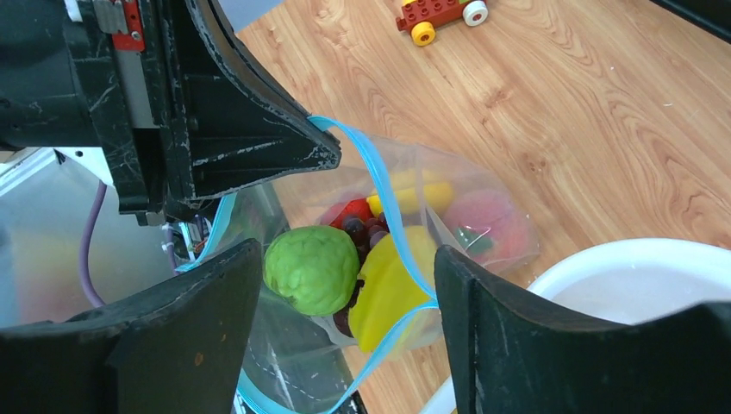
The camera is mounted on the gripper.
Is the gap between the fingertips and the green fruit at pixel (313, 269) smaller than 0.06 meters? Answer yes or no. No
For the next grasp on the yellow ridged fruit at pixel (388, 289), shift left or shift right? Right
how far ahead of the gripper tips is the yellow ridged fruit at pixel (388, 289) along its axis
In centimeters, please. 4.1 centimeters
